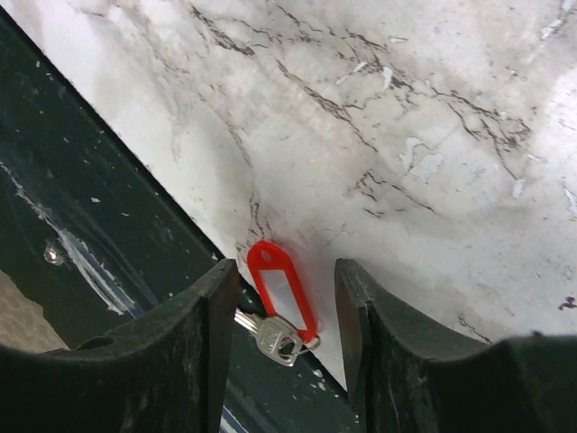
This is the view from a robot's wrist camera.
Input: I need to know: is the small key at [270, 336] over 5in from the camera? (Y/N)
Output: Y
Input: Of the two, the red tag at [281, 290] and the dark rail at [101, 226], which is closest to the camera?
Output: The red tag, I think.
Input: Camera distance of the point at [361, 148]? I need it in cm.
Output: Around 13.6cm.
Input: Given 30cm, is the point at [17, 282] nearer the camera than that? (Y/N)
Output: Y
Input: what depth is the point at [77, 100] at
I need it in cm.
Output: 18.4cm, roughly.
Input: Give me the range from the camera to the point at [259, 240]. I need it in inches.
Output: Roughly 6.4in.
